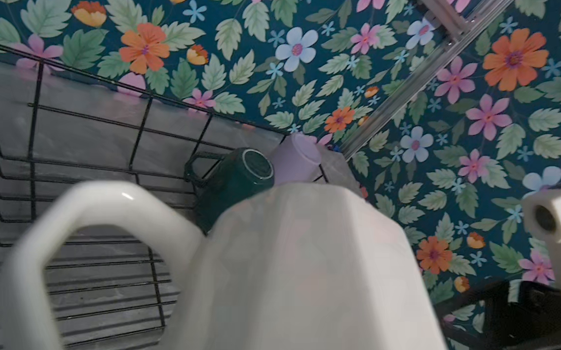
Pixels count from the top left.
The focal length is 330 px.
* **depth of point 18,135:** 43.4cm
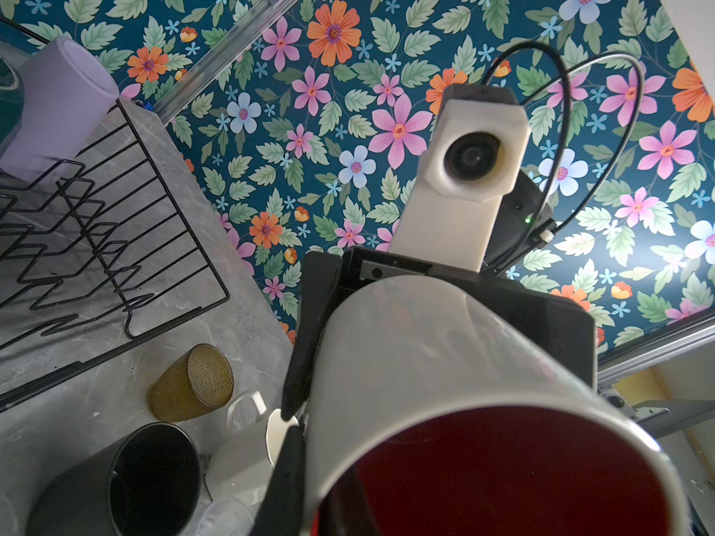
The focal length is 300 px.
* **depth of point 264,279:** 77.6cm
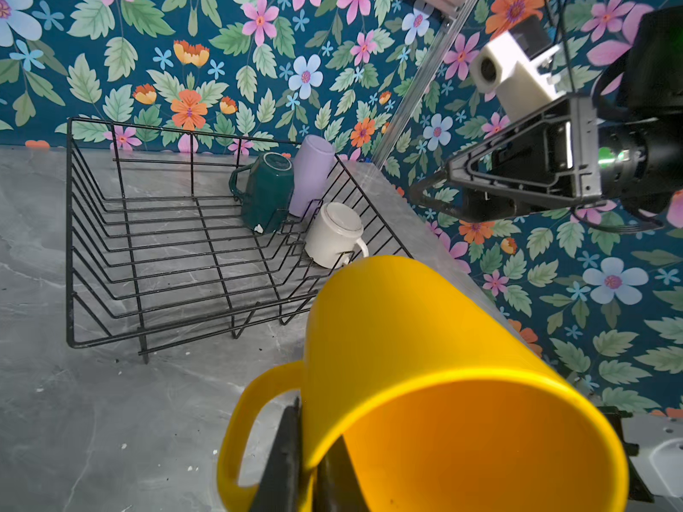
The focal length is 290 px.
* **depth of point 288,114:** 70.1cm
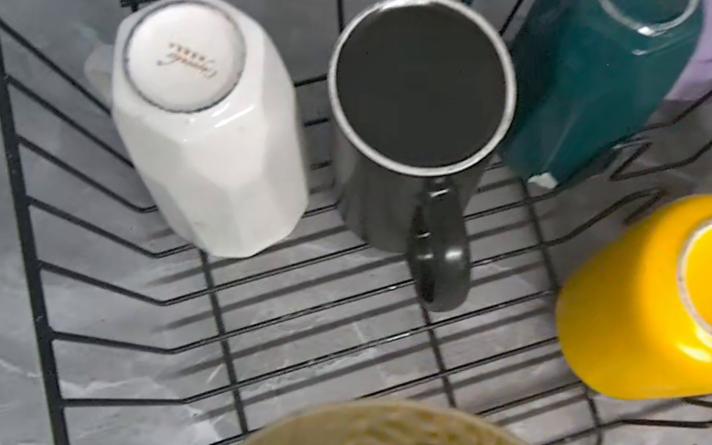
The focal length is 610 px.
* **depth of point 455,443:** 7.9cm
